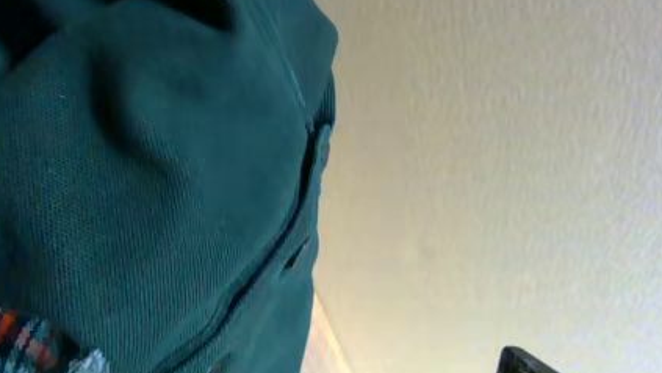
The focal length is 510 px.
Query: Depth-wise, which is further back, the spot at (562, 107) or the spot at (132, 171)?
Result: spot at (562, 107)
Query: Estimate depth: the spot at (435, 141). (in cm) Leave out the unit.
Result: 39.0
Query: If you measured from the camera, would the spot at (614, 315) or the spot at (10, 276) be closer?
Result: spot at (10, 276)
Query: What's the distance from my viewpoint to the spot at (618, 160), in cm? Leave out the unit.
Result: 36.7
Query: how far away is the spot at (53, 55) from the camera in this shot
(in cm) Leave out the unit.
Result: 11.4
